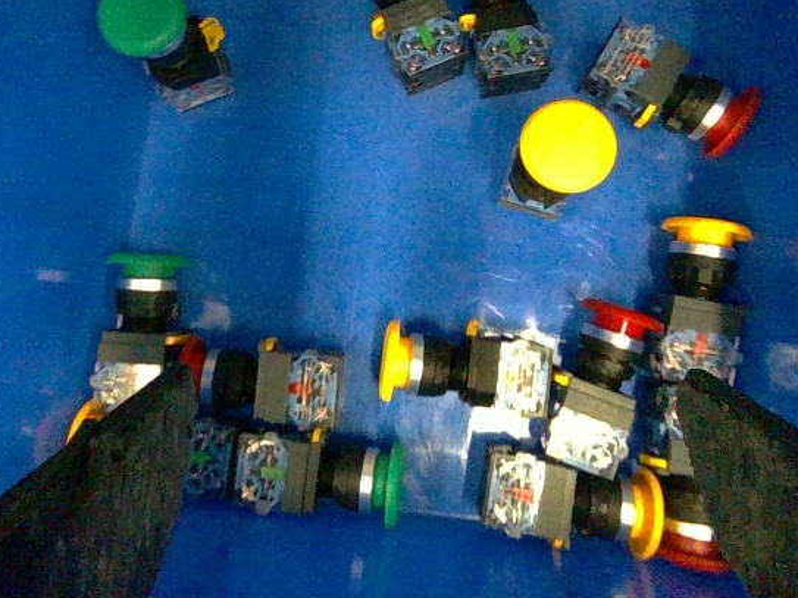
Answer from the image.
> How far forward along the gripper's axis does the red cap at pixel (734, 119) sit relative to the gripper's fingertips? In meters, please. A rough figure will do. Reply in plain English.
Counting only the direction the gripper points, the red cap at pixel (734, 119) is ahead of the jaw tips by 0.19 meters.
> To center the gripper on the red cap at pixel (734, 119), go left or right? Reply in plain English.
For alignment with the red cap at pixel (734, 119), the direction of travel is right.
